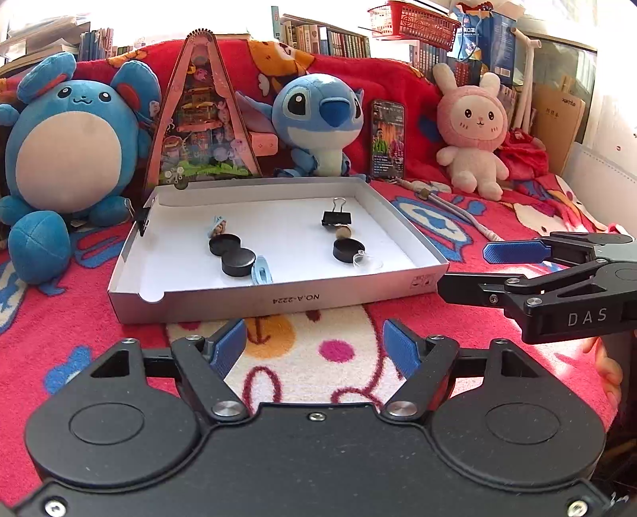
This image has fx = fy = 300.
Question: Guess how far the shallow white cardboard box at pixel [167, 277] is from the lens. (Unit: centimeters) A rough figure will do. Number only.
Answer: 25

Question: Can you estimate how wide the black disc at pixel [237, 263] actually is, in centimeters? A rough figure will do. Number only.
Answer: 3

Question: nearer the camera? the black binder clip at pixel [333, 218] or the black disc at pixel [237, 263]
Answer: black disc

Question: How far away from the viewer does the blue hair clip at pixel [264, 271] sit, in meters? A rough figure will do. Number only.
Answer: 0.26

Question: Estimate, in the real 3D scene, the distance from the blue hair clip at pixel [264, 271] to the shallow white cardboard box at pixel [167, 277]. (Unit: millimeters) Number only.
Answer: 92

